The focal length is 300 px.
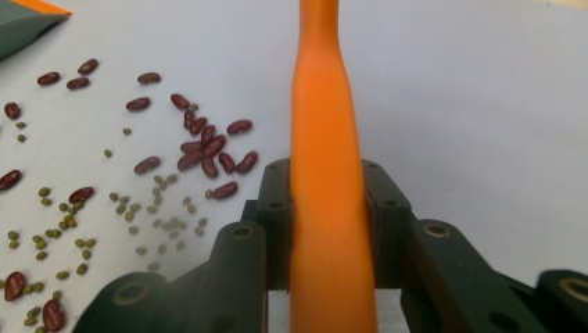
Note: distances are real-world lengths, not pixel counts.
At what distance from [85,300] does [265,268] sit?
14.4 centimetres

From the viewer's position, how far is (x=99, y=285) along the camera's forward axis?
155 millimetres

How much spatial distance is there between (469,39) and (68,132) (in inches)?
11.22

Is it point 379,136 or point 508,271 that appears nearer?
point 508,271

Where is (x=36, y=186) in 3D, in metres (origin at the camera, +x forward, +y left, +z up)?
(0.187, 0.161, -0.013)

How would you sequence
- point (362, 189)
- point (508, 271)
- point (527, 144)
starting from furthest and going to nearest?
point (527, 144)
point (508, 271)
point (362, 189)

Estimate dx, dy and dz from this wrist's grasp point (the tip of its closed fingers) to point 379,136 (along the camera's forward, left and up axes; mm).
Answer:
(69, -43, 24)

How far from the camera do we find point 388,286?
7.9 cm

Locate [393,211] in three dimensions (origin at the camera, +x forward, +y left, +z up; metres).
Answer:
(0.075, -0.025, -0.011)

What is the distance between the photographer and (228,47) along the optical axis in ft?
0.750

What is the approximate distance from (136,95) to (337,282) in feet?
0.669

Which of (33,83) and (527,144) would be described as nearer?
(527,144)

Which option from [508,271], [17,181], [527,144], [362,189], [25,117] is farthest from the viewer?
[25,117]

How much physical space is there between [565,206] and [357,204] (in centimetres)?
14.1

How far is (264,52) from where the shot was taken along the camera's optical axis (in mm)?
223

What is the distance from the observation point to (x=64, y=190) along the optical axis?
18.4cm

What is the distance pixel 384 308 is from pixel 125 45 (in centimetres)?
26.2

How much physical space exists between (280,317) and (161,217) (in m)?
0.086

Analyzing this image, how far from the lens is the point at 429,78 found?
0.649 feet

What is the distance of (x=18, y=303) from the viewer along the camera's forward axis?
0.507 feet

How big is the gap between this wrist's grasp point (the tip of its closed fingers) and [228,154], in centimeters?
8.7

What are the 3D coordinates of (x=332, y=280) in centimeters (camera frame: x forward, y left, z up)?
(7.4, -0.9, -2.8)

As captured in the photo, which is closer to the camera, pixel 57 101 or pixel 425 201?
pixel 425 201

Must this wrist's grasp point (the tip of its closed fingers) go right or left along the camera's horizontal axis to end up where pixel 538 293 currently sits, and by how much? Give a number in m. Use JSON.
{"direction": "right", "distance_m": 0.038}

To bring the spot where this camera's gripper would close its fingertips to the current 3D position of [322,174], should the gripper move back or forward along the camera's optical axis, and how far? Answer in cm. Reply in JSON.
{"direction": "back", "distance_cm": 2.7}

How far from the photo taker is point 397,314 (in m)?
0.122

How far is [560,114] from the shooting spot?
0.176 meters
